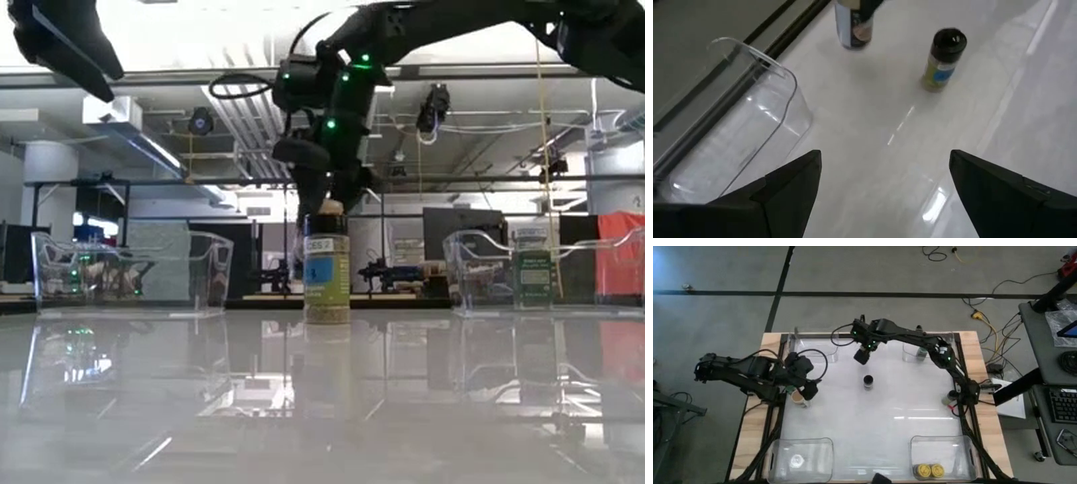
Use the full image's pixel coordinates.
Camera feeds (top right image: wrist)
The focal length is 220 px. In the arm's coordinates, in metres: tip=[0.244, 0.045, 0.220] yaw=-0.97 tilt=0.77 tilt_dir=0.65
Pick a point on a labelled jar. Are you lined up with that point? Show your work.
Labelled jar: at (852, 30)
Going straight down, the gripper lands at: (881, 197)
Offset right in the image ≈ -0.039 m
Offset up in the image ≈ 0.237 m
Image right, in the arm's axes = (cos(yaw), sin(yaw)) = (cos(-0.97), sin(-0.97)) = (0.565, -0.825)
Image up, in the arm's axes = (-sin(yaw), cos(yaw)) = (0.825, 0.565)
Move = offset right * image right + offset up * image up = -0.039 * (0.565, -0.825) + 0.237 * (0.825, 0.565) = (0.173, 0.166) m
Target = tip + move = (0.244, 0.045) + (0.173, 0.166) = (0.417, 0.211) m
Distance to move = sqrt(0.173^2 + 0.166^2) = 0.240 m
Lined up (within 0.02 m)? 0.240 >= 0.02, so no
